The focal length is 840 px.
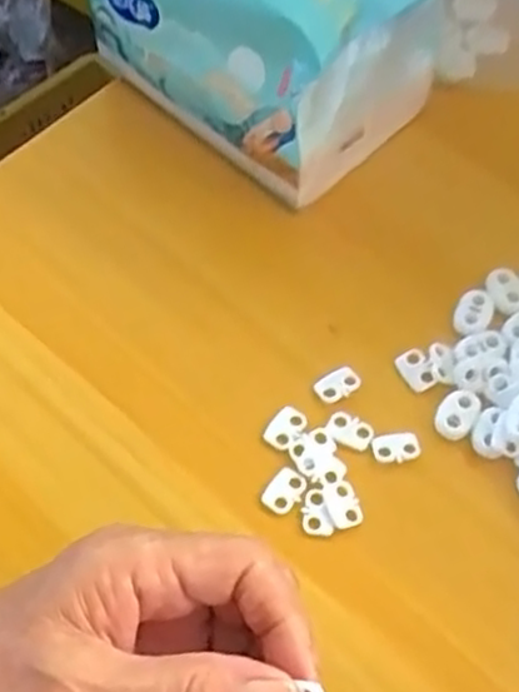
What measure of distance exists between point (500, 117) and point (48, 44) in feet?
2.611

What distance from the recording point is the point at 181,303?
1.238 ft

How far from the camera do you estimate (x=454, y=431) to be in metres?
0.343

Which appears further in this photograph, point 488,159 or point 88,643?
point 488,159

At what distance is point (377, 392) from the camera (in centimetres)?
35.5

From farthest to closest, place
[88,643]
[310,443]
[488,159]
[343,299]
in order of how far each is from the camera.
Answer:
[488,159]
[343,299]
[310,443]
[88,643]

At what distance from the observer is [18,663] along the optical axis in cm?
23.0

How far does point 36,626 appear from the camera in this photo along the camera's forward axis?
23.7 centimetres

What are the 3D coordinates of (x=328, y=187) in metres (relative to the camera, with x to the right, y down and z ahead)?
(0.032, -0.073, 0.406)

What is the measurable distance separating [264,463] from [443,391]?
0.080 m

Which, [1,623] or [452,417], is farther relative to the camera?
[452,417]

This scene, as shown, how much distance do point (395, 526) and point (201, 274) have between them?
144mm

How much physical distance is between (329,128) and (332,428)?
0.128 metres

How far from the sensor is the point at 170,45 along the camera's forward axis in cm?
39.4

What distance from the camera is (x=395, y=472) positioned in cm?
33.5

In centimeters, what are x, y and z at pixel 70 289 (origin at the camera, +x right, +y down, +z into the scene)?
(-8.5, -2.5, 38.0)

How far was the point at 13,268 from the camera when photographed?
15.10 inches

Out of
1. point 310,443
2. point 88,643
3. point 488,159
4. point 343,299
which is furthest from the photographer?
point 488,159

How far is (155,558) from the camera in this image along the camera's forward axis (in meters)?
0.245

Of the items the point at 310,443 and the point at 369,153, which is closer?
the point at 310,443

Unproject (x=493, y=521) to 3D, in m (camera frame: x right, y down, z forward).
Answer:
(0.091, 0.068, 0.327)

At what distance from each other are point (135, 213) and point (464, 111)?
17.0 cm

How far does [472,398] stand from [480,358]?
1.9cm
